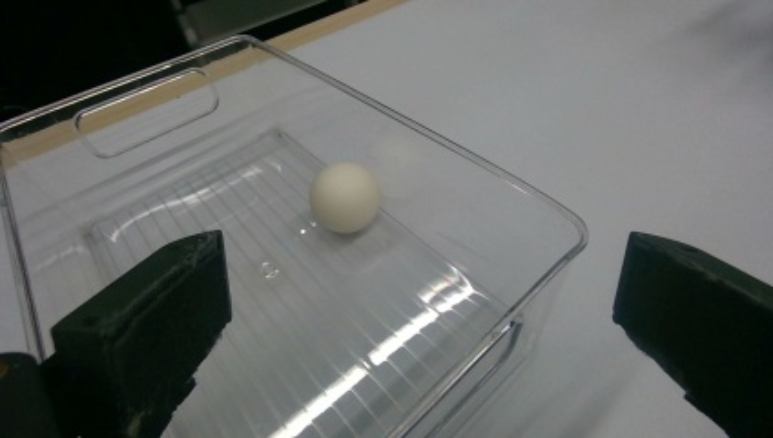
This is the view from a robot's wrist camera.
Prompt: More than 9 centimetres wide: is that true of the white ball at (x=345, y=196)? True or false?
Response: False

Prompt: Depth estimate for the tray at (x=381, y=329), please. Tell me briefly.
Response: The camera sees the tray at (x=381, y=329) at a depth of 20.3 centimetres.

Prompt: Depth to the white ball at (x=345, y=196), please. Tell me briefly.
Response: The z-distance from the camera to the white ball at (x=345, y=196) is 22.1 centimetres.

